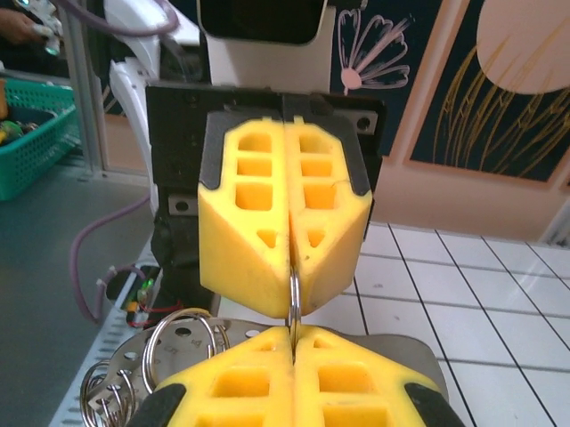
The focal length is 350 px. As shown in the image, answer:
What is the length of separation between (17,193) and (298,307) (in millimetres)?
675

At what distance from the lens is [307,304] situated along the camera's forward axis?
0.09 m

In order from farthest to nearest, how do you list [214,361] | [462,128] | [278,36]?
[462,128] → [278,36] → [214,361]

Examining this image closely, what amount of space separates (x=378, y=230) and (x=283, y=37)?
58.2 centimetres

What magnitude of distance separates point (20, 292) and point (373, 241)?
0.54 metres

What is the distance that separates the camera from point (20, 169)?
56.4 cm

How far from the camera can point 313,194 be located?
0.10 meters

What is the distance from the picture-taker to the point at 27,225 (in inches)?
21.00

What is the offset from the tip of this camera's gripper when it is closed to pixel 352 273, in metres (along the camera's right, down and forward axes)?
(0.018, -0.017, 0.014)

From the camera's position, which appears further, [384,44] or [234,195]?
[384,44]

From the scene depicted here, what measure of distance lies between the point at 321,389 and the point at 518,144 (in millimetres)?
793

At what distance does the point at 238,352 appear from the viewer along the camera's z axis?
75 mm

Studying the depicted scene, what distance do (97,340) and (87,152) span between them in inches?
16.56

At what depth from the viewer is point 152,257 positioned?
0.52 metres

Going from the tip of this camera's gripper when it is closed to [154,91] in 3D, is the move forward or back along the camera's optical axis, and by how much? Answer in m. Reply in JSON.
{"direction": "forward", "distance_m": 0.038}

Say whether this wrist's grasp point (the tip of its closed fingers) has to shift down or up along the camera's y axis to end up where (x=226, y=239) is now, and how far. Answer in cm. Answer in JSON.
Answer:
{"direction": "up", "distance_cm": 2.8}

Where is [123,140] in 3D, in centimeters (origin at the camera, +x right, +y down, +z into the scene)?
(-31.7, -15.0, 68.7)

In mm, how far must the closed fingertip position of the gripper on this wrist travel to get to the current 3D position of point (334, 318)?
404

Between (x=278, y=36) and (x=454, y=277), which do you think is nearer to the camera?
(x=278, y=36)

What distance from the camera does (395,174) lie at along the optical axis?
72.4 cm

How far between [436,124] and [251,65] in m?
0.62

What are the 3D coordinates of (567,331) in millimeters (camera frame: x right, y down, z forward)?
(428, 173, 527)

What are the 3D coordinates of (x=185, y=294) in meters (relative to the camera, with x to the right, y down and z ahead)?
(-0.121, 0.095, 0.428)

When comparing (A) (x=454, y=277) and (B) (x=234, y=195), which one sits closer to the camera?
(B) (x=234, y=195)

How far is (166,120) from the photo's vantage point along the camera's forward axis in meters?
0.14

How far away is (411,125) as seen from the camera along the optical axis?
2.207 feet

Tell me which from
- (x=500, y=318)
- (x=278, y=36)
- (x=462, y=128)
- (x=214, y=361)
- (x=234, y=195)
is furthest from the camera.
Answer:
(x=462, y=128)
